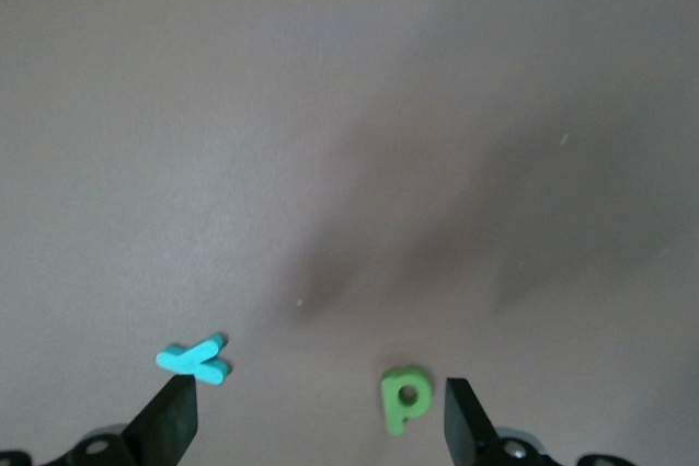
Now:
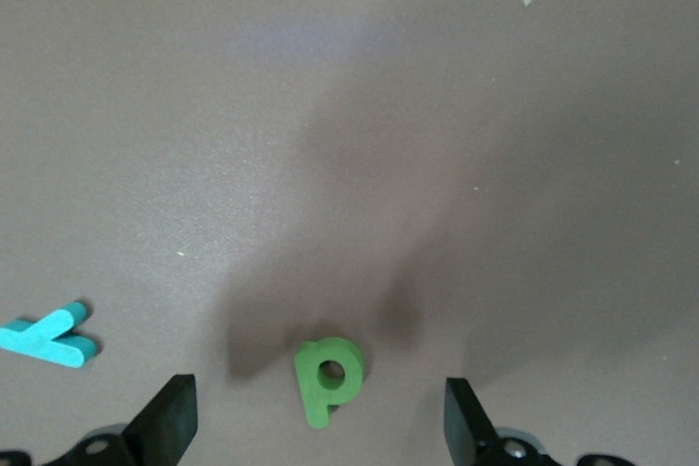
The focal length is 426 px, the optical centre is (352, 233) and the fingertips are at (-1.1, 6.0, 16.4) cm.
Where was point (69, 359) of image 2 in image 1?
[212, 377]
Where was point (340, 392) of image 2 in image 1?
[413, 409]
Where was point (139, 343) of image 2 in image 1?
[260, 366]
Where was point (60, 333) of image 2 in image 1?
[207, 358]
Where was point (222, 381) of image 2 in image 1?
[323, 397]
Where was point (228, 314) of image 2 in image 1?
[331, 347]
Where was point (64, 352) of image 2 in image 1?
[208, 372]
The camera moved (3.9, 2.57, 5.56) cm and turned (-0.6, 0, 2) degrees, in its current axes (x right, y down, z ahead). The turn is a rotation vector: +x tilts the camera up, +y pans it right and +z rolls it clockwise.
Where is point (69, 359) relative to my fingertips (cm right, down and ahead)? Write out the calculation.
Same point in image 1: (212, 377)
Lens distortion: small
Corrected for the turn = (212, 377) rotated by (0.6, 0, -2) degrees = (218, 377)
Shift in x = 218 - 69 = 149 px
Pixels from centre = 218 - 352 = -134 px
Depth = (focal length × move right - pixels from centre × move ahead) / shift = (426 × 3.9 - (-134) × 5.56) / 149 = (1661.4 - (-745.04)) / 149 = 2406.44 / 149 = 16.2 cm
Right of the camera = (x - centre x) × depth / focal length = (69 - 352) × 16.2 / 426 = -10.8 cm
Down from the camera = (y - centre y) × depth / focal length = (359 - 233) × 16.2 / 426 = 4.8 cm
Offset = (right, down, depth) - fingertips = (-10.8, 4.8, 16.2) - (-1.1, 6.0, 16.4) = (-9.7, -1.2, -0.2) cm
Between the fingers? no
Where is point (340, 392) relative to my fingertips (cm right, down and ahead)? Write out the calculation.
Same point in image 1: (413, 409)
Lens distortion: small
Corrected for the turn = (413, 409) rotated by (0.6, 0, -2) degrees = (419, 402)
Shift in x = 419 - 340 = 79 px
Pixels from centre = 419 - 352 = 67 px
Depth = (focal length × move right - pixels from centre × move ahead) / shift = (426 × 3.9 - 67 × 5.56) / 79 = (1661.4 - 372.52) / 79 = 1288.88 / 79 = 16.3 cm
Right of the camera = (x - centre x) × depth / focal length = (340 - 352) × 16.3 / 426 = -0.5 cm
Down from the camera = (y - centre y) × depth / focal length = (392 - 233) × 16.3 / 426 = 6.1 cm
Offset = (right, down, depth) - fingertips = (-0.5, 6.1, 16.3) - (-1.1, 6.0, 16.4) = (0.6, 0.1, -0.1) cm
Between the fingers? yes
